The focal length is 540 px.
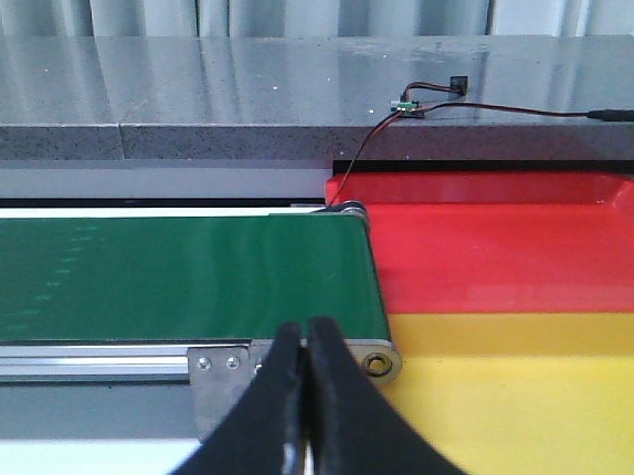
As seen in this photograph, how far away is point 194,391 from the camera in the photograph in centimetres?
30.3

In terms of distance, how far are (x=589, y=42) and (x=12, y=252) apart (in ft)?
3.431

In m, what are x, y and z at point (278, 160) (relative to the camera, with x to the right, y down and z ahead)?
(-0.041, -0.082, 0.575)

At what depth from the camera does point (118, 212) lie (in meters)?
0.584

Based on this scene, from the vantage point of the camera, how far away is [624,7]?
1091 mm

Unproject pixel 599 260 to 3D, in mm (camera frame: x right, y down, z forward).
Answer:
(251, 20, 497)

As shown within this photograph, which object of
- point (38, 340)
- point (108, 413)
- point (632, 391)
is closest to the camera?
point (38, 340)

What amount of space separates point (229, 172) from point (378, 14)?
725 millimetres

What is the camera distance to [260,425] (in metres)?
0.076

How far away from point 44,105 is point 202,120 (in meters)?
0.201

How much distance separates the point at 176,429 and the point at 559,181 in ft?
1.502

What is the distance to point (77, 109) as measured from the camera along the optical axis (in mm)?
598

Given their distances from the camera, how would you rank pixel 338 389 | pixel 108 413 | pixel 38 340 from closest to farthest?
1. pixel 338 389
2. pixel 38 340
3. pixel 108 413

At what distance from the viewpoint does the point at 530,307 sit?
1.257 ft

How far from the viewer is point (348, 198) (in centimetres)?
58.4

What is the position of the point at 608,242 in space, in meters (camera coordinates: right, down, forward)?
(0.273, 0.004, 0.524)

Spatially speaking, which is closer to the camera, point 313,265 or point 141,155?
point 313,265

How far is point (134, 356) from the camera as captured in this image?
0.294 meters

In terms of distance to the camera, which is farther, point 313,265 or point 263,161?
point 263,161

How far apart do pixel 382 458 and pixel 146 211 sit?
0.557 metres

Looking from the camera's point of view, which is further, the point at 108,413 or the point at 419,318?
the point at 419,318

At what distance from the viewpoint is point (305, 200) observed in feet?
1.987
